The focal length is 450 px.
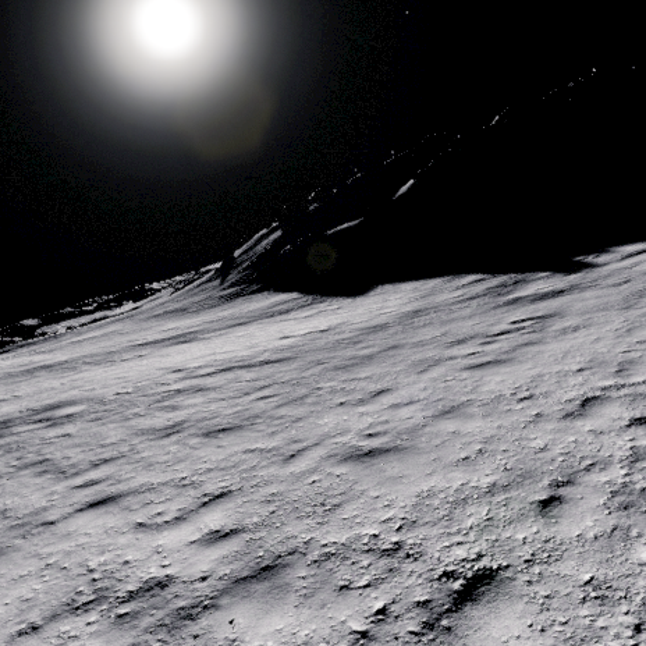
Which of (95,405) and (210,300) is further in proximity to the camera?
(210,300)

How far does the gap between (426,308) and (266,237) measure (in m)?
61.4

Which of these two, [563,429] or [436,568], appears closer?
[436,568]

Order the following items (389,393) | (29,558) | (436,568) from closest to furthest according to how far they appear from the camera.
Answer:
1. (436,568)
2. (29,558)
3. (389,393)

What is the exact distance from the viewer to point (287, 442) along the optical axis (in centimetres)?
820

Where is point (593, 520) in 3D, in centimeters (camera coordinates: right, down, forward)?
(267, 194, 417)

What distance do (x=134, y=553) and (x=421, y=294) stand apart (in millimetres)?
18973

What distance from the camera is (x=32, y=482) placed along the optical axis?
9.53 metres

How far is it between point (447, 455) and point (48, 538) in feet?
19.4

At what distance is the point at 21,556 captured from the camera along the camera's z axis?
21.6ft

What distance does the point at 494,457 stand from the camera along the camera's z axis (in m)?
5.80

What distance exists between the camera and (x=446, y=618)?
3.57 m

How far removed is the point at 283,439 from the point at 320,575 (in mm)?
3964

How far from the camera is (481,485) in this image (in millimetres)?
5262

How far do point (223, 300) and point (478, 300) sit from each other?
34842mm

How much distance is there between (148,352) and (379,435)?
21513 mm

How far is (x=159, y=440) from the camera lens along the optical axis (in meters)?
10.2

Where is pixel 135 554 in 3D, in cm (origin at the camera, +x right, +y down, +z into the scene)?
(-230, 290, 583)

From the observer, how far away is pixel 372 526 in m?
5.05

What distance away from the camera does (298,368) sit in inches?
543

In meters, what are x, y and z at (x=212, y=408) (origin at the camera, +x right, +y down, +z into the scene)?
(-2.76, 2.19, 11.68)

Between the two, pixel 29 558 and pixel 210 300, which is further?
pixel 210 300

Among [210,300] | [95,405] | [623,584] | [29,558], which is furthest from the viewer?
[210,300]
